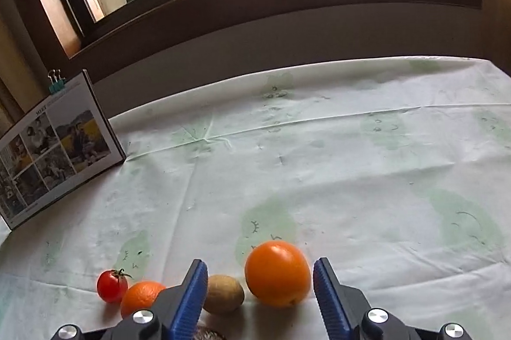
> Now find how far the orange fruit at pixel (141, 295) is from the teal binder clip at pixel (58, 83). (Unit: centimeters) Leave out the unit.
31.9
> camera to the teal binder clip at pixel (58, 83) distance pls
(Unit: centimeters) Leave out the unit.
26.4
